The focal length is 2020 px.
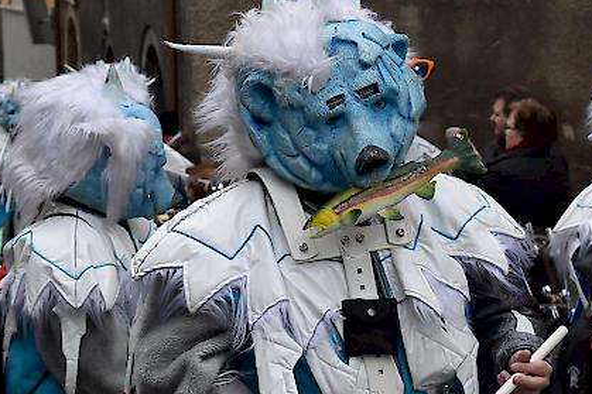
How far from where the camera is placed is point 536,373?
446 centimetres

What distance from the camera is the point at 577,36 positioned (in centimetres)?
1569

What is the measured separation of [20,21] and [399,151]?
98.2ft

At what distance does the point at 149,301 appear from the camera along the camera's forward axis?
4524 millimetres

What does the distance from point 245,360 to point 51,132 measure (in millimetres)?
1928

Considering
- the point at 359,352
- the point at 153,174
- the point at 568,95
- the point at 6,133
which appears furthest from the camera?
the point at 568,95

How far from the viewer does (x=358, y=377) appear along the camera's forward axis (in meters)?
4.46

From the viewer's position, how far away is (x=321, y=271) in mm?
4508

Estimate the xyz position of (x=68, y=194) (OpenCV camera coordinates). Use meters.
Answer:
(-0.70, -0.01, 6.24)

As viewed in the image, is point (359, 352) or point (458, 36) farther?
point (458, 36)

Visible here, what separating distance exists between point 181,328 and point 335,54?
0.71 meters

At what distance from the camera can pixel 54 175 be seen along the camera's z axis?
245 inches

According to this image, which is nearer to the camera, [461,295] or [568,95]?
[461,295]

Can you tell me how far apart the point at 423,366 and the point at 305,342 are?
0.93ft

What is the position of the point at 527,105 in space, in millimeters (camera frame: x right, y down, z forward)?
(1187, -471, 10340)

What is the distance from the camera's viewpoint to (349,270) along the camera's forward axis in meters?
4.52

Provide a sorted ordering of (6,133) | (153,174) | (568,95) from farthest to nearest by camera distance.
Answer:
1. (568,95)
2. (6,133)
3. (153,174)

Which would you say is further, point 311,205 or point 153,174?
point 153,174

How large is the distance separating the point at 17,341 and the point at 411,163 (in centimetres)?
202

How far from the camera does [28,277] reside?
20.0 feet

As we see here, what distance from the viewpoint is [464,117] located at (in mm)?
16123

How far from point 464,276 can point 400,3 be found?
459 inches

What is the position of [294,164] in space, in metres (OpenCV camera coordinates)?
(0.00, -0.07, 4.53)
